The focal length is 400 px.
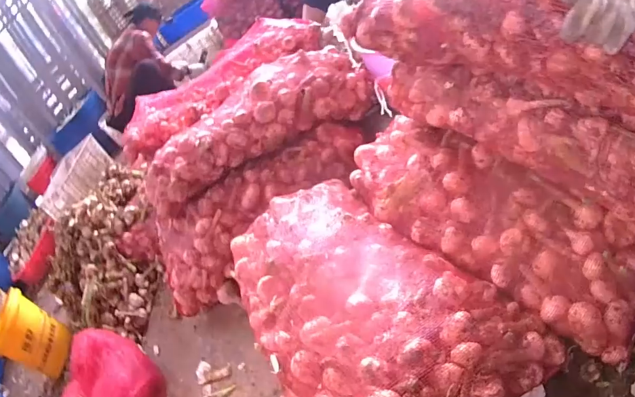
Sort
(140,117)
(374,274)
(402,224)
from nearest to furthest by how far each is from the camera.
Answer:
1. (374,274)
2. (402,224)
3. (140,117)

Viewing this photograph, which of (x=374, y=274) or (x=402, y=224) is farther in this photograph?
(x=402, y=224)

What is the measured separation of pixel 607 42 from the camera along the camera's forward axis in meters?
0.341

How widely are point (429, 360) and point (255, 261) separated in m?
0.422

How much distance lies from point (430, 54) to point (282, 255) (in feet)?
1.490

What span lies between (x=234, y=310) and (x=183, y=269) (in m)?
0.174

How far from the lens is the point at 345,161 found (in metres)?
1.063

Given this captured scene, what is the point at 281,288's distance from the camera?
754mm

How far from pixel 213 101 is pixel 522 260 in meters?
1.103

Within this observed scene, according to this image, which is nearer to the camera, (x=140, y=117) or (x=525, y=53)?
(x=525, y=53)

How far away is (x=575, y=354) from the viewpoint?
0.554 metres

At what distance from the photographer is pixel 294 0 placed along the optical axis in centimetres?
205.9

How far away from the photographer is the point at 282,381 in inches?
27.33

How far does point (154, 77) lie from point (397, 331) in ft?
6.504

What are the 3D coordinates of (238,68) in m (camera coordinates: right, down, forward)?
(-0.319, -0.487, 1.459)

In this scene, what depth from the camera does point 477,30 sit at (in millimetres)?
478

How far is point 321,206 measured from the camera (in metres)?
0.860

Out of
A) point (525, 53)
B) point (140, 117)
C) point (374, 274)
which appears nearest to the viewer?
point (525, 53)

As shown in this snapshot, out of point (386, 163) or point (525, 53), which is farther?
point (386, 163)

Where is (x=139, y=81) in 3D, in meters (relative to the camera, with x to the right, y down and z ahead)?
(-1.020, -0.637, 2.011)

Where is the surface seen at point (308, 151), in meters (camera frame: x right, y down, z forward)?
(-0.027, -0.126, 1.075)

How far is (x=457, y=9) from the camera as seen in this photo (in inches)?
19.12

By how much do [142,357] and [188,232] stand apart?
1.189 feet
